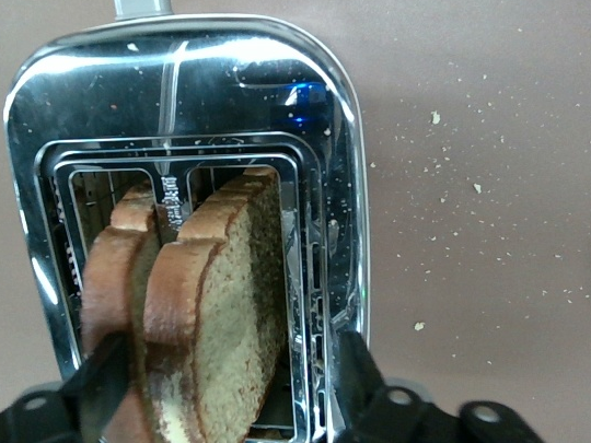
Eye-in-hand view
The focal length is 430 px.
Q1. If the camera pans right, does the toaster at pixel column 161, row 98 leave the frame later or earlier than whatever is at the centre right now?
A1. earlier

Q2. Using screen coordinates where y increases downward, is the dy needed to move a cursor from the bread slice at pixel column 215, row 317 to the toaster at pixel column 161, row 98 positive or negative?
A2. negative

